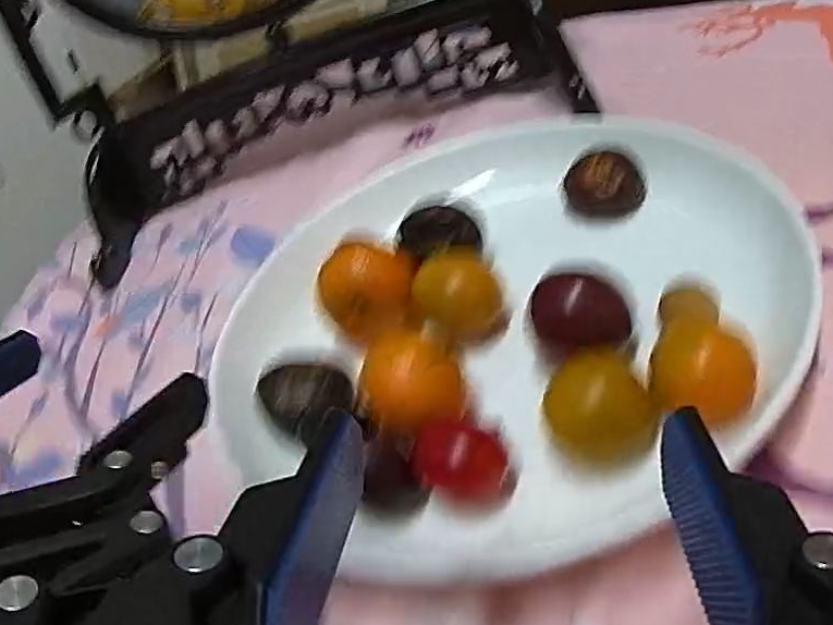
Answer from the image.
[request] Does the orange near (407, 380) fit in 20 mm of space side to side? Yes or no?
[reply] No
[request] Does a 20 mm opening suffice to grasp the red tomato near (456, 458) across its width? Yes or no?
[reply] No
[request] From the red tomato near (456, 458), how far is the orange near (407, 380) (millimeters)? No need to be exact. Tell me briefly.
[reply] Between the red tomato near (456, 458) and the orange near (407, 380), the distance is 35 mm.
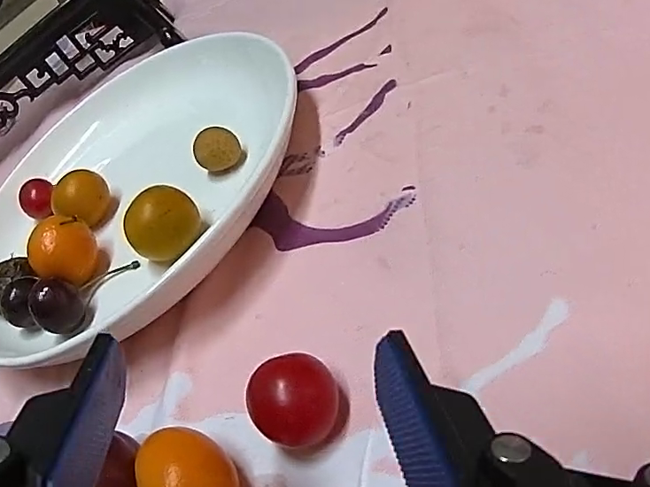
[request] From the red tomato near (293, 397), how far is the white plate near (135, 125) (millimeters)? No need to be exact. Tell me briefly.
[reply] Between the red tomato near (293, 397) and the white plate near (135, 125), the distance is 277 mm.
